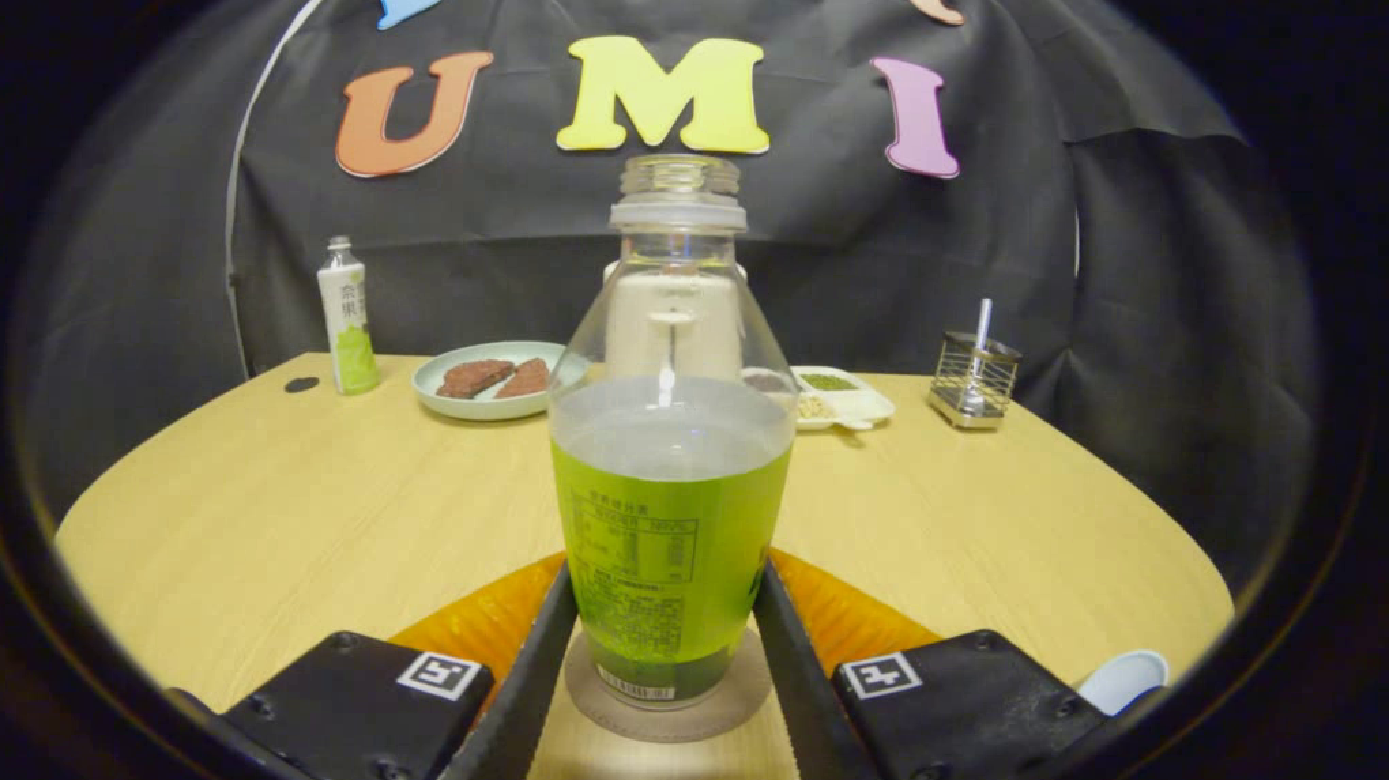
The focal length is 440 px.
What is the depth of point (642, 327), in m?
0.095
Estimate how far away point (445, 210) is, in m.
0.577
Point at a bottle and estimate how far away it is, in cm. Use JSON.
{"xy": [674, 418], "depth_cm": 9.1}
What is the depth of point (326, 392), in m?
0.413
